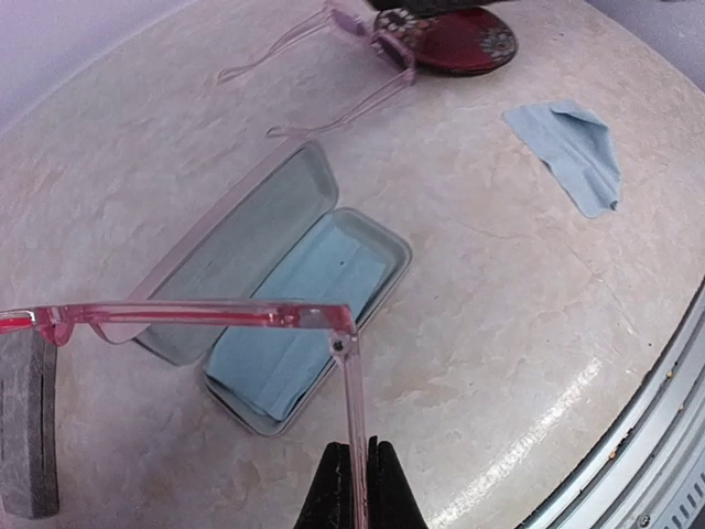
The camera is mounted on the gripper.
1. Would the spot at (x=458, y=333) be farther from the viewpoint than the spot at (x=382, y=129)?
no
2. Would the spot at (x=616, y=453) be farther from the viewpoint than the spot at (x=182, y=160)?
no
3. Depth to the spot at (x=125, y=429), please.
around 236 mm
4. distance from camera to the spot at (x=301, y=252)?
around 275 mm
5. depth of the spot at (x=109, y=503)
around 212 mm
